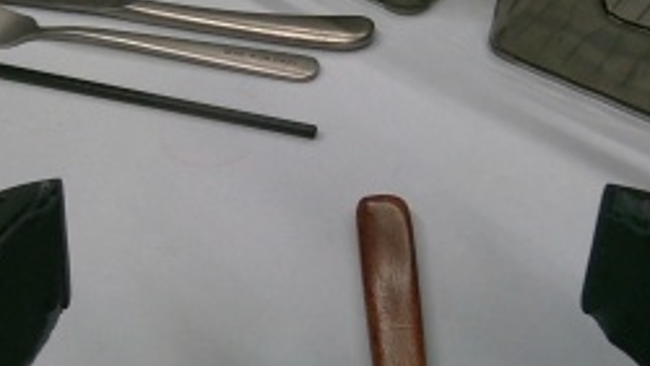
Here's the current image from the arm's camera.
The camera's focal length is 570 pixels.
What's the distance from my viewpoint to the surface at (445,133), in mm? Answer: about 194 mm
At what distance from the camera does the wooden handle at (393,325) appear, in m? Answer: about 0.149 m
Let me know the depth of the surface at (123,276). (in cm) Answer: about 16.4 cm
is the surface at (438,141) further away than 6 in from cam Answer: yes
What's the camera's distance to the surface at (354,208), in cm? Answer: about 17.7 cm
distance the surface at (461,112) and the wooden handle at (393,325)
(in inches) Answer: about 3.3 in
